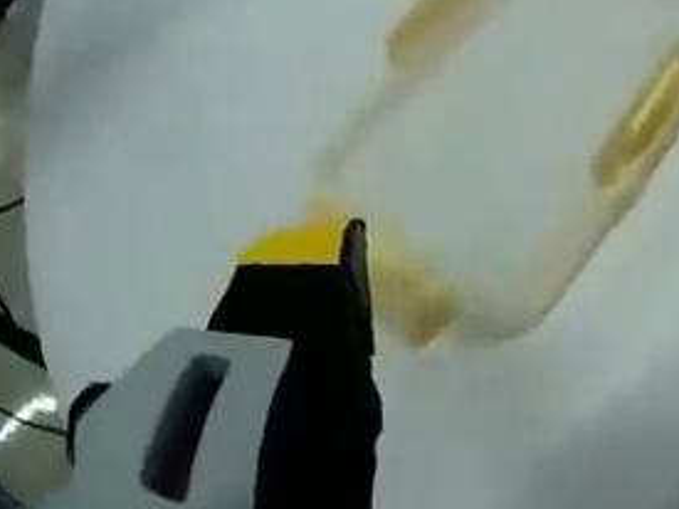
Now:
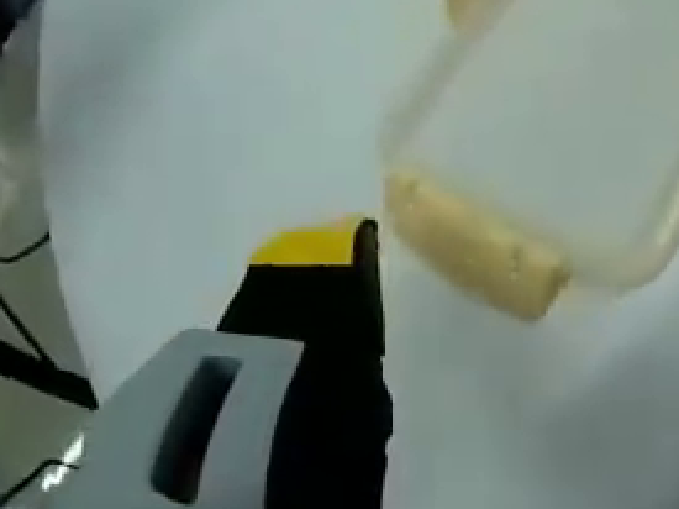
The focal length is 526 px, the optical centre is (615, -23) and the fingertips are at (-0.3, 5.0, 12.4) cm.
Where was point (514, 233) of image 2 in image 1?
[412, 269]
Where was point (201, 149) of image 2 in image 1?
[171, 145]
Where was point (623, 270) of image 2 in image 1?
[503, 319]
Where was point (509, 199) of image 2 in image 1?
[416, 237]
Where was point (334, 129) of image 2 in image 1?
[281, 148]
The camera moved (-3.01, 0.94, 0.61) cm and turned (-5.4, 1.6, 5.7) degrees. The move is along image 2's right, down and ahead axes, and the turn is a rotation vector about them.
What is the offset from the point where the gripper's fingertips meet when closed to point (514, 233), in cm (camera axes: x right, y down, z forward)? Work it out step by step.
In image 1: (412, 269)
Lens distortion: too large to triangulate
Estimated depth ≈ 13.8 cm
Right of the camera ≈ -2.9 cm
Down from the camera ≈ 7.4 cm
Offset = (right, down, depth) - fingertips = (-2.9, 7.4, 13.8) - (-0.3, 5.0, 12.4) = (-2.6, 2.4, 1.4) cm
Between the fingers? no
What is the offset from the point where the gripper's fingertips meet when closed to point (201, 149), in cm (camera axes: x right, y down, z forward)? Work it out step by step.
In image 1: (171, 145)
Lens distortion: too large to triangulate
Estimated depth ≈ 17.3 cm
Right of the camera ≈ -18.8 cm
Down from the camera ≈ 7.8 cm
Offset = (right, down, depth) - fingertips = (-18.8, 7.8, 17.3) - (-0.3, 5.0, 12.4) = (-18.5, 2.8, 4.9) cm
Between the fingers? no
